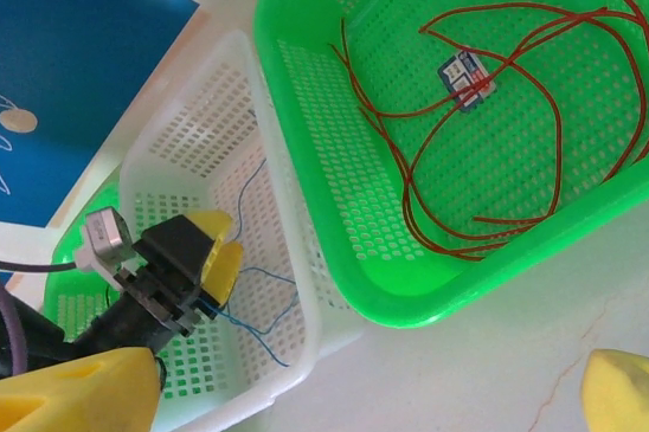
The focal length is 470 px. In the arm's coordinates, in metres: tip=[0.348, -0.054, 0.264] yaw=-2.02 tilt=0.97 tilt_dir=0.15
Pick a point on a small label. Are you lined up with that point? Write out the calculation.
Small label: pixel (464, 69)
Going straight down, the gripper lands at: (632, 351)
Error right in the image ≈ -0.093 m
Error up in the image ≈ 0.225 m
Image right, in the arm's axes = (cos(yaw), sin(yaw)) = (cos(-2.02), sin(-2.02)) = (-0.434, -0.901)
Image up, in the arm's axes = (-sin(yaw), cos(yaw)) = (0.901, -0.434)
Move = error right · image right + error up · image up = -0.093 · (-0.434, -0.901) + 0.225 · (0.901, -0.434) = (0.243, -0.014) m
New position = tip + move = (0.348, -0.054) + (0.243, -0.014) = (0.591, -0.068) m
Distance to move = √(0.243² + (-0.014)²) = 0.243 m
Lined up (within 0.02 m)? 0.243 ≥ 0.02, so no
